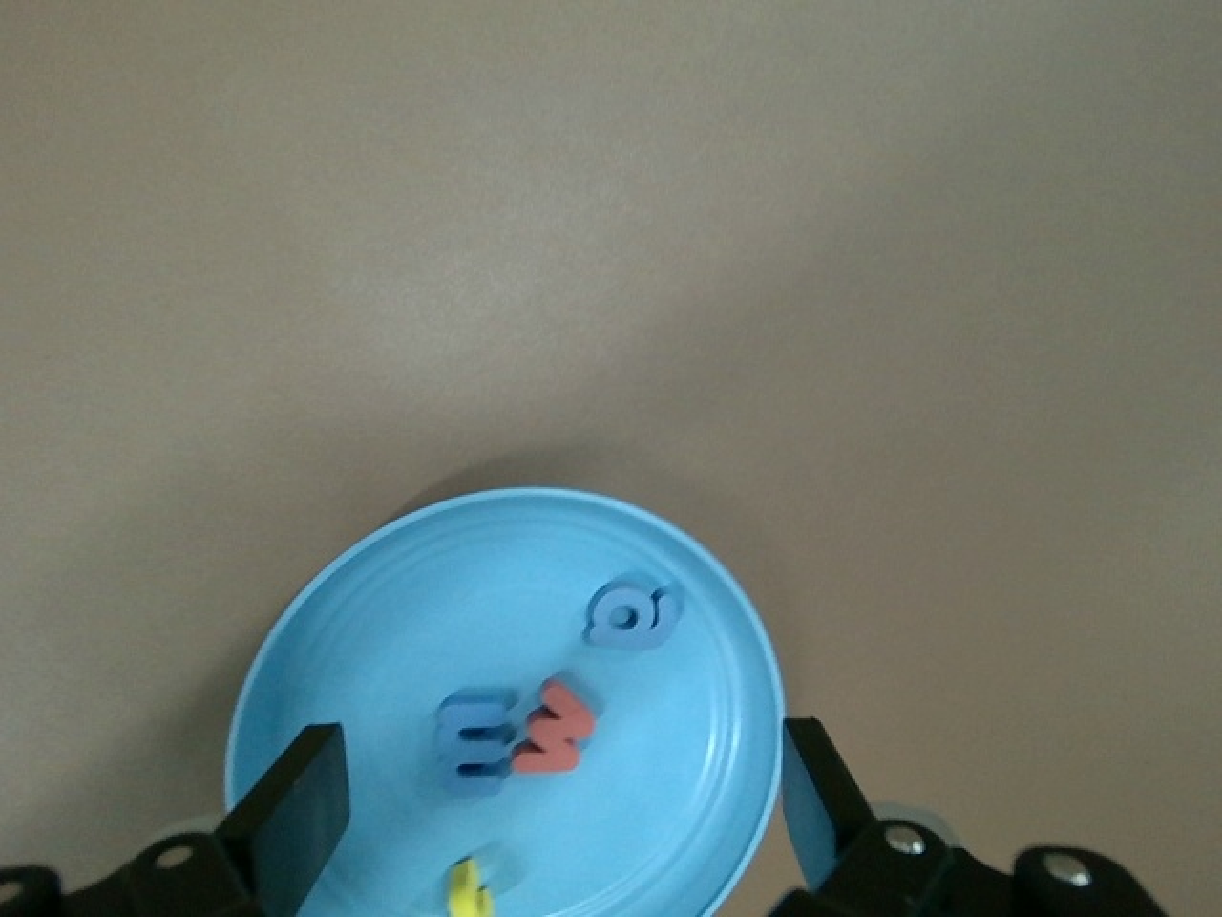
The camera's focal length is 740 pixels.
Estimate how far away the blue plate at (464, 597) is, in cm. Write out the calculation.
Physical span ≈ 19.2 cm
Edge pixels: (239, 703), (781, 703)
Span in the image = 781 - 239 = 542 px
Depth = focal length * physical span / span in the image = 740 * 19.2 / 542 = 26.2 cm
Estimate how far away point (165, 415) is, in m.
0.250
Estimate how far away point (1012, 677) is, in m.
0.336
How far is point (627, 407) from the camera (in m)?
0.285
